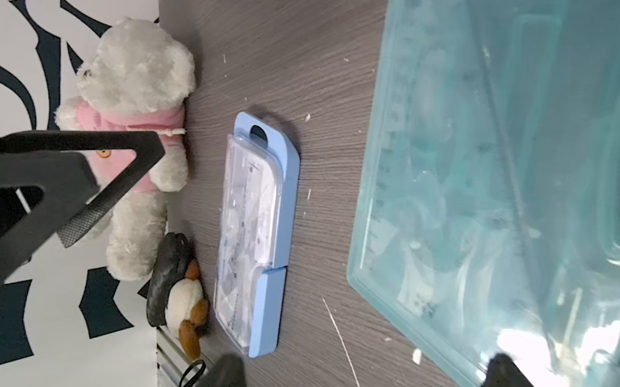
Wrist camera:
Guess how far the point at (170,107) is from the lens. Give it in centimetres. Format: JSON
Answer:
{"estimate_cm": 53.6}
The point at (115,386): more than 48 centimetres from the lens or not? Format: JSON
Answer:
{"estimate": true}
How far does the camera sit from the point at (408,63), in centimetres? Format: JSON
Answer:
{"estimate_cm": 23.3}
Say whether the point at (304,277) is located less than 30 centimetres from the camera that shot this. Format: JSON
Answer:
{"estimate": false}
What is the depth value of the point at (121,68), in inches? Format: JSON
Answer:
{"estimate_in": 19.8}
